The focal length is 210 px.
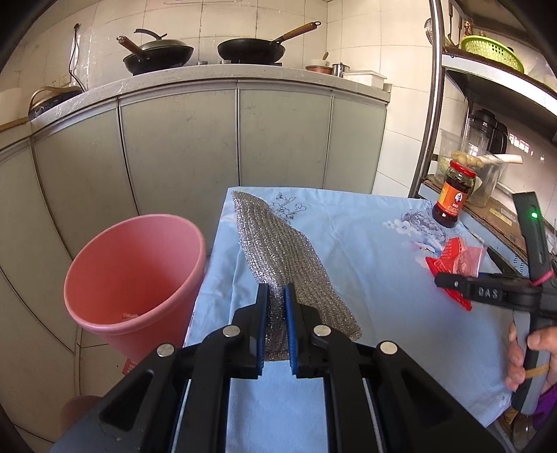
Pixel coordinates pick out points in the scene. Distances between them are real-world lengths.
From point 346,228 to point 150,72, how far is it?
0.677 meters

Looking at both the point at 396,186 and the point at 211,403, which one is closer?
the point at 211,403

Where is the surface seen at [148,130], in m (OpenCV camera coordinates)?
(-0.404, -0.333, 0.523)

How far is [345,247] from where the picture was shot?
28.9cm

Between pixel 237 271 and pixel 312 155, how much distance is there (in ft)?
2.440

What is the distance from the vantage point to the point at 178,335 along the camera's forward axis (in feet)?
0.716

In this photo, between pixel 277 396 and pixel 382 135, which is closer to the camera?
pixel 277 396

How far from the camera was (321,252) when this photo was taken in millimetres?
279

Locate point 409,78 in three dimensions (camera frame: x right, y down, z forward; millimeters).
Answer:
(630, -752, 667)

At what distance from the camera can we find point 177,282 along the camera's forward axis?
0.365m

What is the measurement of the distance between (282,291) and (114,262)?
1.107ft

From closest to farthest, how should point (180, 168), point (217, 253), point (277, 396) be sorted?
point (277, 396), point (217, 253), point (180, 168)

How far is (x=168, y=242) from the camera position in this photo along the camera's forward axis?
0.328 m

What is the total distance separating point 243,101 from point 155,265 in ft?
1.892

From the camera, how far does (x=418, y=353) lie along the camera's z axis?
0.516ft

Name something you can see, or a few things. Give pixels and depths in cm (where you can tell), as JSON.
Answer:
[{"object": "pink bin", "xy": [136, 275], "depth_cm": 33.7}, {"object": "silver mesh scouring cloth", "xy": [279, 258]}]

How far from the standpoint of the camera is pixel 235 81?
0.555 metres

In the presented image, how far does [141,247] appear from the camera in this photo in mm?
327
